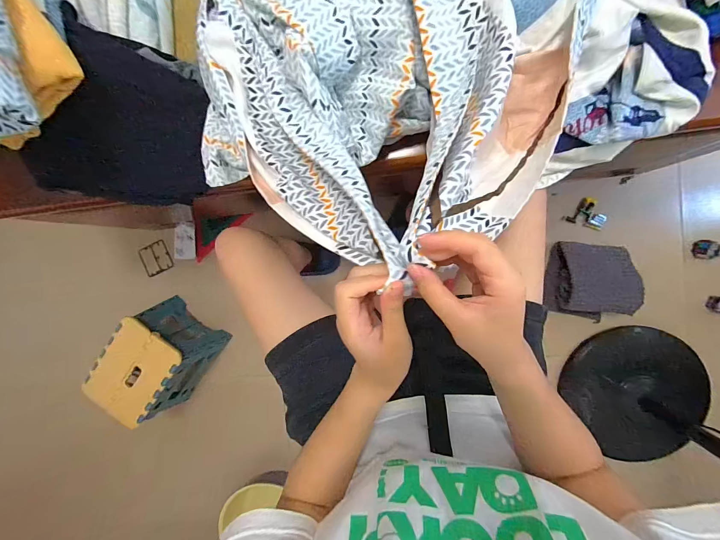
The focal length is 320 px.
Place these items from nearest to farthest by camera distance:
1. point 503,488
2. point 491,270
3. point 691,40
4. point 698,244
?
1. point 491,270
2. point 503,488
3. point 691,40
4. point 698,244

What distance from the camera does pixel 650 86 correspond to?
1.222 ft

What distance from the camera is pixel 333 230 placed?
35.9 centimetres

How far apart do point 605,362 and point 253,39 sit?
1181mm

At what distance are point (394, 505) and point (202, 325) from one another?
91.6cm

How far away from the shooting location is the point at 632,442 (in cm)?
90.4

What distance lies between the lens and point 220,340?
1038 mm

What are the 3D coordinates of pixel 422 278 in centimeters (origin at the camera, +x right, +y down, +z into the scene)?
(4.7, 0.6, 24.5)

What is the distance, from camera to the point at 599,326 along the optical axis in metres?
0.92

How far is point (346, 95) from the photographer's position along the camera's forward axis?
440 millimetres

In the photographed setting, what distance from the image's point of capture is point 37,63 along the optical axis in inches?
14.80

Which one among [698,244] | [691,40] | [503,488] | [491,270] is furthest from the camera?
[698,244]

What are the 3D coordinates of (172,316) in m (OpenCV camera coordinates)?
(-0.561, 0.140, 0.974)

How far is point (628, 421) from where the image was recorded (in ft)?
3.03

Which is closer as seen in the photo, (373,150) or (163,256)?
(373,150)

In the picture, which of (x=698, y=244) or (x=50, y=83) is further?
(x=698, y=244)

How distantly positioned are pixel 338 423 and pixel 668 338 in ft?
3.48

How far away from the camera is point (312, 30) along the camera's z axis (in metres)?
0.36

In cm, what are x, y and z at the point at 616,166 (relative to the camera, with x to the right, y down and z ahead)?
(65.7, -26.4, 83.0)

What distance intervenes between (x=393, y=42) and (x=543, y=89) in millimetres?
185

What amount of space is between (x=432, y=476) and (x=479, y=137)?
12.39 inches

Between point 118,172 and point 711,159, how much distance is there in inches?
55.41

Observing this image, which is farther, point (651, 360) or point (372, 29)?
point (651, 360)
